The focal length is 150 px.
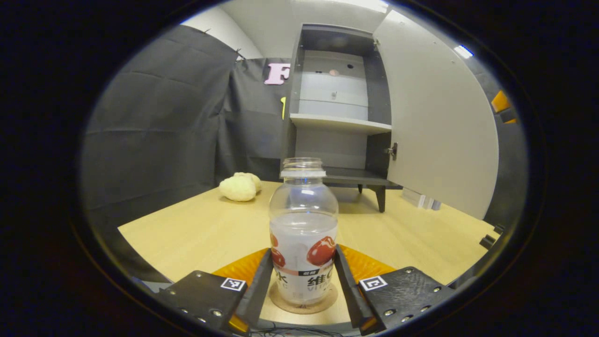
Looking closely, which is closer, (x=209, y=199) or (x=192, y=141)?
(x=209, y=199)

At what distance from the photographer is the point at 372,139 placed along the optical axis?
643mm

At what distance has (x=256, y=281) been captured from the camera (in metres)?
0.077

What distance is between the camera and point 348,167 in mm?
761

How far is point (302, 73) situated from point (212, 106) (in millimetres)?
925

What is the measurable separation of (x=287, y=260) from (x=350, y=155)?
726 millimetres

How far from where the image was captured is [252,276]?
0.083 metres

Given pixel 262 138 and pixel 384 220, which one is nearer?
pixel 384 220

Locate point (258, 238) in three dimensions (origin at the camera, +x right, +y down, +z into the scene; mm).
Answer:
(-103, 199, 342)

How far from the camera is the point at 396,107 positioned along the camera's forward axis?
39.0 centimetres

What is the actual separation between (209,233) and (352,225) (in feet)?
1.396

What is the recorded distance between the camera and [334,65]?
0.655 m

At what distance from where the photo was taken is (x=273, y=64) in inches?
49.89

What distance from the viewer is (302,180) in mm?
120

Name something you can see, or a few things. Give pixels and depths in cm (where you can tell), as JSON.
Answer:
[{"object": "grey cabinet", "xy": [339, 122], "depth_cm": 47.8}, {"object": "round cork coaster", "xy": [281, 303]}, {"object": "cream plush toy", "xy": [239, 186], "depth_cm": 58.3}]

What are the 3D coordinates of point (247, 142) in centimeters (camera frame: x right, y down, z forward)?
(-44.9, -27.5, 124.6)

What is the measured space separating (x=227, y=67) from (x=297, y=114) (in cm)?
150.6
